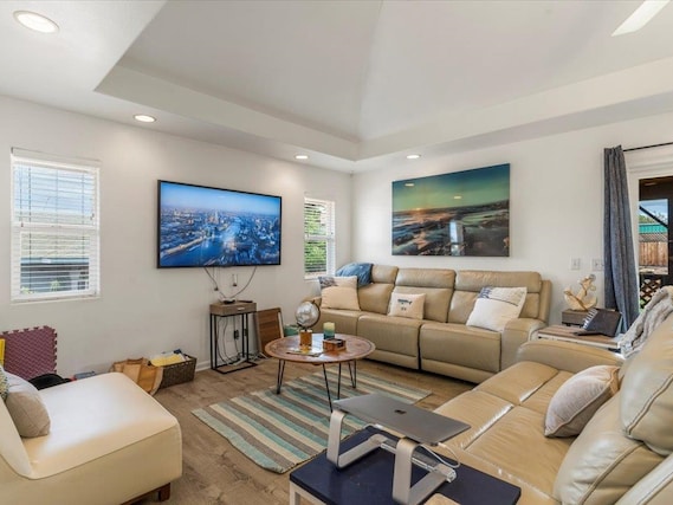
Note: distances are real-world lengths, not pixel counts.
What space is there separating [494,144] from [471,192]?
22.0 inches

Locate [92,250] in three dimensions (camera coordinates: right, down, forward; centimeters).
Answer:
(-212, -2, 318)

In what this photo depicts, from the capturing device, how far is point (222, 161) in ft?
13.3

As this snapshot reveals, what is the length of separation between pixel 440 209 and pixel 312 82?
7.10 ft

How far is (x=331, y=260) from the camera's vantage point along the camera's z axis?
5320mm

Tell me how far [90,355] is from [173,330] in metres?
0.72

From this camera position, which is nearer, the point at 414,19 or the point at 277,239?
the point at 414,19

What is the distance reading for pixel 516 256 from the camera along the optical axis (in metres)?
4.05

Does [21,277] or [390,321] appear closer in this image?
[21,277]

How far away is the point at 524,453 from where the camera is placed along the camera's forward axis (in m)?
1.45

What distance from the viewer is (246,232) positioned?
421cm

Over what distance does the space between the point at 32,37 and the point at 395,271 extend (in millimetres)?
3991

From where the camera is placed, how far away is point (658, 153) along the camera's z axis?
10.6ft

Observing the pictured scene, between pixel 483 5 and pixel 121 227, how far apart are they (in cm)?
339

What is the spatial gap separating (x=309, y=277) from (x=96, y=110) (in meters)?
2.97

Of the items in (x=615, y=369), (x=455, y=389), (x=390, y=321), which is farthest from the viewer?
(x=390, y=321)

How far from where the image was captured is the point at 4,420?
140cm

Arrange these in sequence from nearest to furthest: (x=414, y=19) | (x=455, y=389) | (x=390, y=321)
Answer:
(x=414, y=19)
(x=455, y=389)
(x=390, y=321)

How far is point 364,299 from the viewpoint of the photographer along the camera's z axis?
473cm

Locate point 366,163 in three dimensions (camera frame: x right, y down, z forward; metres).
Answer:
(0.39, -1.17, 4.86)

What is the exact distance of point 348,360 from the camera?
2.74 m

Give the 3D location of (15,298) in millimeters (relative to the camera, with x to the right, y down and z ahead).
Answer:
(-2453, 353, 2782)

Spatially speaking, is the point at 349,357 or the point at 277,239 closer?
the point at 349,357
